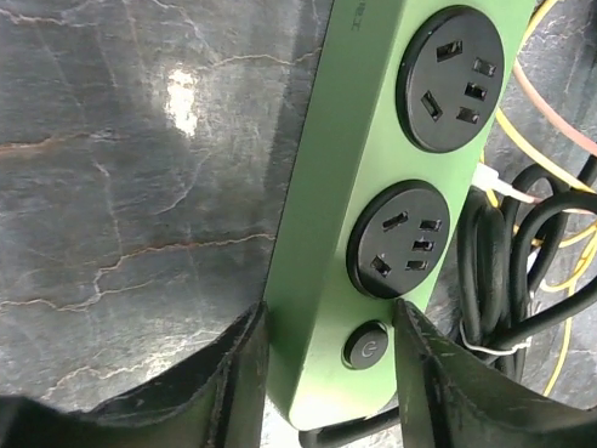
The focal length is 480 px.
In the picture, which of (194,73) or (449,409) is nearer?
(449,409)

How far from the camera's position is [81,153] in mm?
114

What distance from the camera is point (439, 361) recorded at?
0.09 m

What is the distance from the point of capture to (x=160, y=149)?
12.3cm

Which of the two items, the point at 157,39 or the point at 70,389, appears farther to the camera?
the point at 70,389

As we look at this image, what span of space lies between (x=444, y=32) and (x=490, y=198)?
89 mm

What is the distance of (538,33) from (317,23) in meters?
0.10

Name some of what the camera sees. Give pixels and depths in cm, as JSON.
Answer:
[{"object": "green power strip", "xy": [350, 165], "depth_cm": 11.9}, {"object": "table", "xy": [102, 140], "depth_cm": 11.6}, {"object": "little switch", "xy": [365, 346], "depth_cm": 13.9}]

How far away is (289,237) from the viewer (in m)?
0.14

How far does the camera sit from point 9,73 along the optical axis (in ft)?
0.34

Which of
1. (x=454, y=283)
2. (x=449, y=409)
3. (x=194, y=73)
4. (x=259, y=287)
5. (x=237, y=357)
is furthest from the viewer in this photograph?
(x=454, y=283)

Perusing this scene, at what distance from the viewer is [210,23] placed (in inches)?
4.62

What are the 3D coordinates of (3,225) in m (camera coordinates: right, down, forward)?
(-0.066, 0.000, 0.112)

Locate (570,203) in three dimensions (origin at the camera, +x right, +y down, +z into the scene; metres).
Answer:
(0.103, -0.008, 0.172)

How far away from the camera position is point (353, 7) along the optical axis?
0.12 m

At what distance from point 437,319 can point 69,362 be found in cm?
14.7

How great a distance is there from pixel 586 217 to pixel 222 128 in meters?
0.21

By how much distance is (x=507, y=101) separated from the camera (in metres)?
0.18
